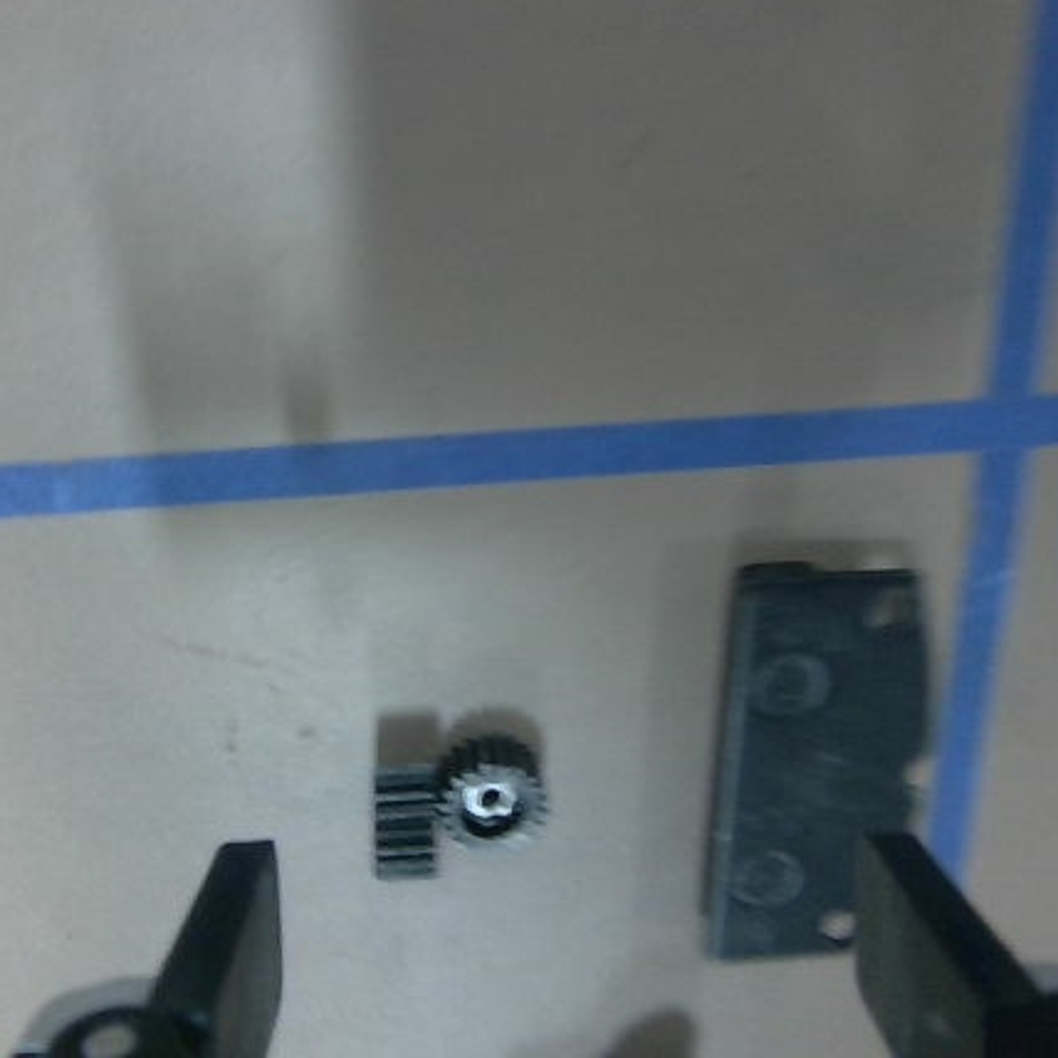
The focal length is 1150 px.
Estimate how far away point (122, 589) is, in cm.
21.0
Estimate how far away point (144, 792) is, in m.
0.226
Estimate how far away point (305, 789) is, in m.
0.229
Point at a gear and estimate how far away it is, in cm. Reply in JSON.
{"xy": [493, 792], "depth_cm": 22.8}
